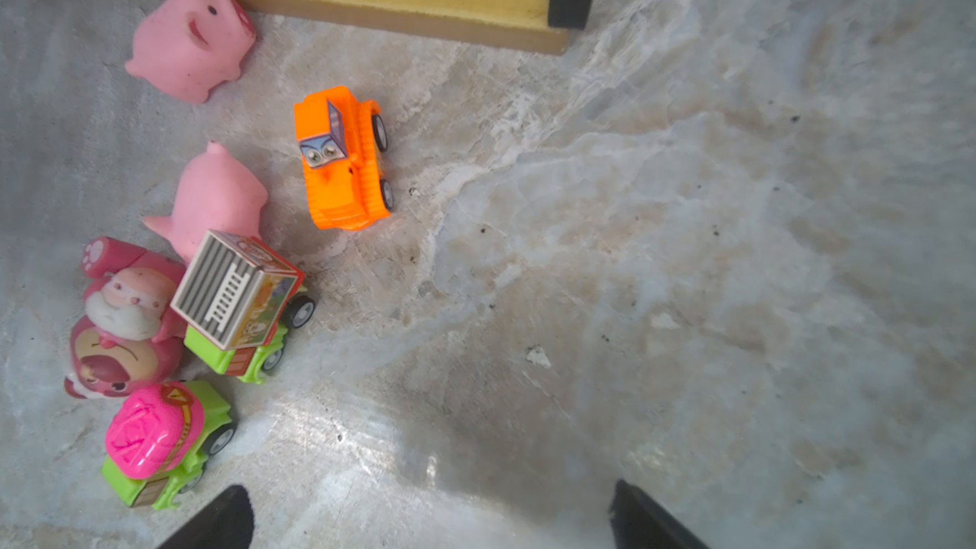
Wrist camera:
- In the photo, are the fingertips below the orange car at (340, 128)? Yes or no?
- Yes
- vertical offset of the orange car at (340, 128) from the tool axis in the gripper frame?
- Up: 7.7 centimetres
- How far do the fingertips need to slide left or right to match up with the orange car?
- Left: 2.9 centimetres
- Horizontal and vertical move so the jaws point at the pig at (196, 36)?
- Left: 8.9 centimetres, up: 10.6 centimetres
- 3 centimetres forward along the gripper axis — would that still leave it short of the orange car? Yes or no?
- Yes
